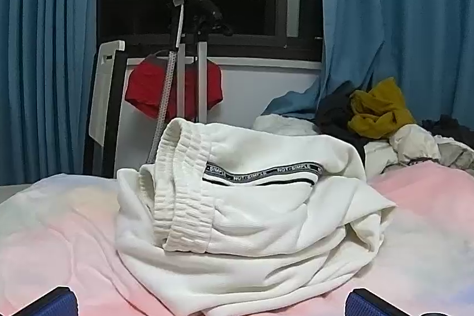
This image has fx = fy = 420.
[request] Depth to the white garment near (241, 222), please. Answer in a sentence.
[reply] Along the camera's viewing axis, the white garment near (241, 222) is 42.6 centimetres out.
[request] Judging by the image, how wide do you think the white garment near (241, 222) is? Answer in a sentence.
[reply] Width-wise, the white garment near (241, 222) comes in at 34.0 centimetres.
